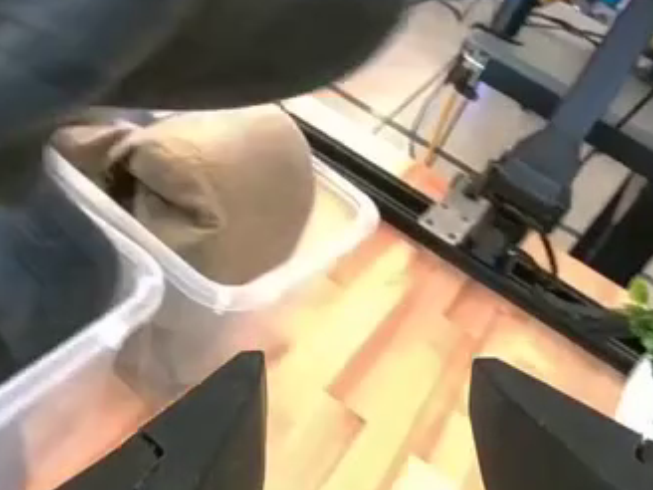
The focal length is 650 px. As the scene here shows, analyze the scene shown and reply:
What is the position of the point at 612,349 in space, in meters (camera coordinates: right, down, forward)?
(0.325, 0.119, 0.730)

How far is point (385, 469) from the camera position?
0.50 meters

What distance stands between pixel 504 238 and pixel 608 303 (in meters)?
0.20

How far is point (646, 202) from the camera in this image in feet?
3.43

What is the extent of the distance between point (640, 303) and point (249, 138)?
0.43m

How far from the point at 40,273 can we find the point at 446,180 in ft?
2.20

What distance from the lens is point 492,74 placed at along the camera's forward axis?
1075 millimetres

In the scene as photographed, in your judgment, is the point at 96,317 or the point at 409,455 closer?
the point at 96,317

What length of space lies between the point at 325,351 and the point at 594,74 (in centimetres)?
38.2

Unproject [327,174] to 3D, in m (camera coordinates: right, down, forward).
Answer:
(0.001, -0.056, 0.521)

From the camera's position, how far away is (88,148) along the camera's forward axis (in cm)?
46.2

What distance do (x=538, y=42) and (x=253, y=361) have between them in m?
1.13

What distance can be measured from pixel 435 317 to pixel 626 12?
345mm

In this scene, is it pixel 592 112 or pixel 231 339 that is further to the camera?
pixel 592 112

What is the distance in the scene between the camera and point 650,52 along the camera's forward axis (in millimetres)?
1251

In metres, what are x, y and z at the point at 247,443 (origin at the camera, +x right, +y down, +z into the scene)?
(-0.010, 0.026, 0.082)

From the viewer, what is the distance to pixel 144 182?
1.477 ft

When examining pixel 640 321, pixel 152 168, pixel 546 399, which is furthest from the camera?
pixel 640 321

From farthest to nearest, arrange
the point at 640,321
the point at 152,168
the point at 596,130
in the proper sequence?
the point at 596,130, the point at 640,321, the point at 152,168

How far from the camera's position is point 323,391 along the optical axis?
543 mm

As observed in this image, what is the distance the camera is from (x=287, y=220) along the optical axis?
1.649ft

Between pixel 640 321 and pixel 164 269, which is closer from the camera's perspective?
pixel 164 269

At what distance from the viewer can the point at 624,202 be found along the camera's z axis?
3.466 ft
